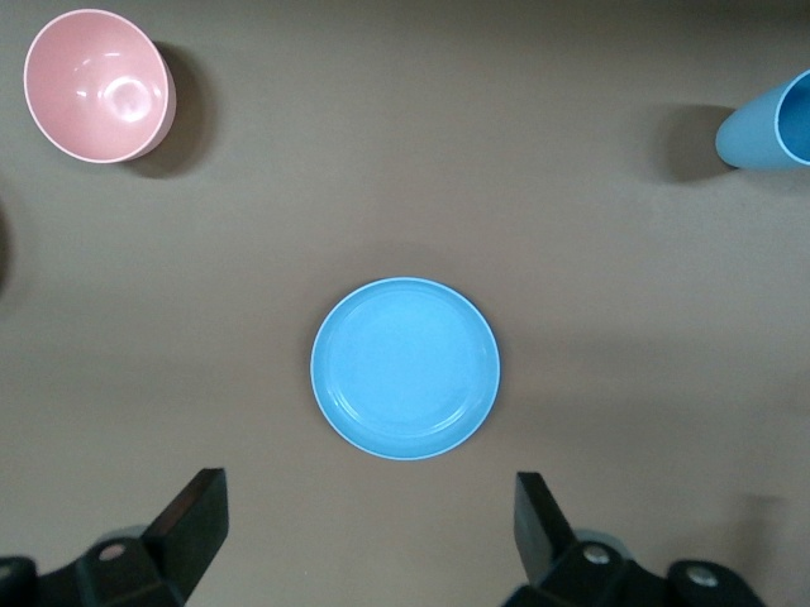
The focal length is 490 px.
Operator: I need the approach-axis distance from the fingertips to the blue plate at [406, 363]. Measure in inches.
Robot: 14.3 inches.
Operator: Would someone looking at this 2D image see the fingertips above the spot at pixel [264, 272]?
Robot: No.
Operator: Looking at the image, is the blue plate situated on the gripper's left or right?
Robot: Right.
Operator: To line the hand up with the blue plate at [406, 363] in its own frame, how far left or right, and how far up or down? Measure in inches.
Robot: 0.5 inches right / 1.8 inches down.
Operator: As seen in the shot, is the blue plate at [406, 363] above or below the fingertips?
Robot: Above.
